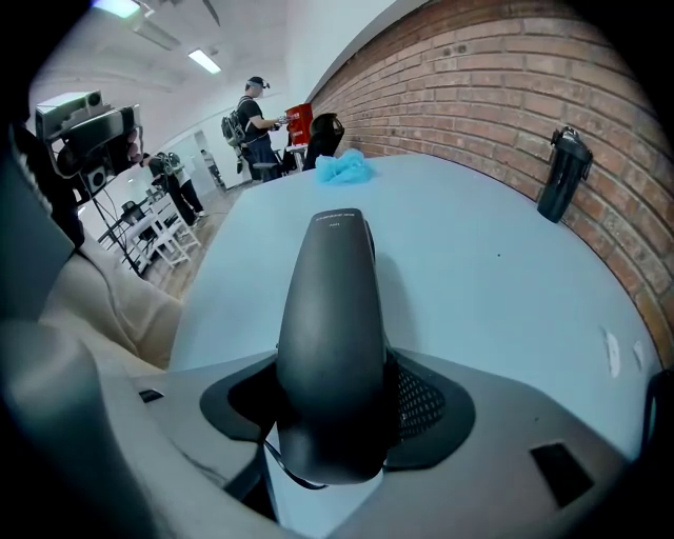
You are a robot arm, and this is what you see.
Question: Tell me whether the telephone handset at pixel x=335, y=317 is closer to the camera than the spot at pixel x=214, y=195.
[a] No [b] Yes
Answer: [b] Yes

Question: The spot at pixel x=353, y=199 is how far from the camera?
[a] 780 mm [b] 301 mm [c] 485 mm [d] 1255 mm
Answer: [b] 301 mm

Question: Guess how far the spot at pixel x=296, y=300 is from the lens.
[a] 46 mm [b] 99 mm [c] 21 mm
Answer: [b] 99 mm

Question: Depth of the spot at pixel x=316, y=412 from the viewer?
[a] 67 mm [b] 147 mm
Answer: [a] 67 mm

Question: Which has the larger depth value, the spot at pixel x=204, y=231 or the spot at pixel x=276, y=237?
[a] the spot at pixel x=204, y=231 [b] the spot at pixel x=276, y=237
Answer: [a] the spot at pixel x=204, y=231

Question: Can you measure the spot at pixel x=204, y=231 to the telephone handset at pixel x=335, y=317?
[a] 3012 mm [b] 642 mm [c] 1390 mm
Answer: [a] 3012 mm

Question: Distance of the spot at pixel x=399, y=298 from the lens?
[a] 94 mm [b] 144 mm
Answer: [b] 144 mm

